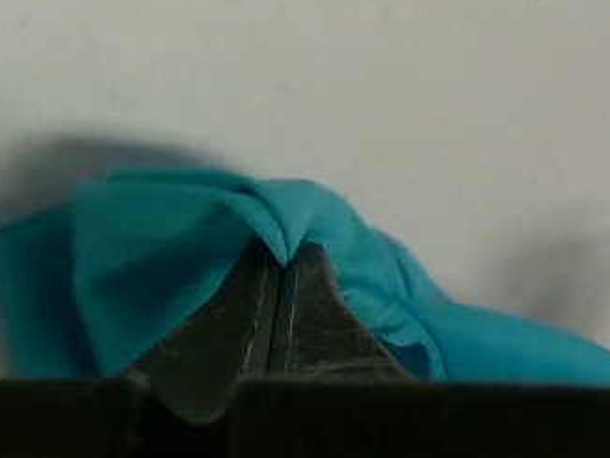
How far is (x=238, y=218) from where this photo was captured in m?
0.15

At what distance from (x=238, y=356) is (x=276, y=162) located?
4.98 inches

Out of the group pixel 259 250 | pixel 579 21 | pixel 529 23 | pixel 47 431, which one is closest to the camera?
pixel 47 431

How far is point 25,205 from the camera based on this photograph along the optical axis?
0.16m

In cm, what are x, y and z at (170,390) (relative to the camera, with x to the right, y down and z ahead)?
(-1.4, 1.7, 7.7)

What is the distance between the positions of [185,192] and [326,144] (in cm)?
8.3

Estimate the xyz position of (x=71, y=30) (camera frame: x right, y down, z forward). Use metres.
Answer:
(-0.049, -0.041, 0.150)

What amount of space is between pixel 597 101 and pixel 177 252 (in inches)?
11.61

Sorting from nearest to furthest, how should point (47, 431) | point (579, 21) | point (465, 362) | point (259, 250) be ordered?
point (47, 431), point (259, 250), point (465, 362), point (579, 21)

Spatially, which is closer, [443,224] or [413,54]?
[413,54]

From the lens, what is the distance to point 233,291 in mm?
113

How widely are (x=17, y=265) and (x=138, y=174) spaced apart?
0.03m

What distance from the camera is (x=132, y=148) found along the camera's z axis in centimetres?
17.3

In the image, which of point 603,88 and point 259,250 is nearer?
point 259,250

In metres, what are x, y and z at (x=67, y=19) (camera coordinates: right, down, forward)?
(-0.049, -0.043, 0.148)

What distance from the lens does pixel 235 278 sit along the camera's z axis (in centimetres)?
12.0

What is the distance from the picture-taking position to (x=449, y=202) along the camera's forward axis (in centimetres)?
29.4

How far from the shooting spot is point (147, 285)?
0.15 metres

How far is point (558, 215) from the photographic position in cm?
38.8

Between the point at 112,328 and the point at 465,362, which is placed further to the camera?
the point at 465,362

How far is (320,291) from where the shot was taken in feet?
0.37

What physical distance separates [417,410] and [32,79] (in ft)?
0.44

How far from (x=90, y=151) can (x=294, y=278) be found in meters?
0.07
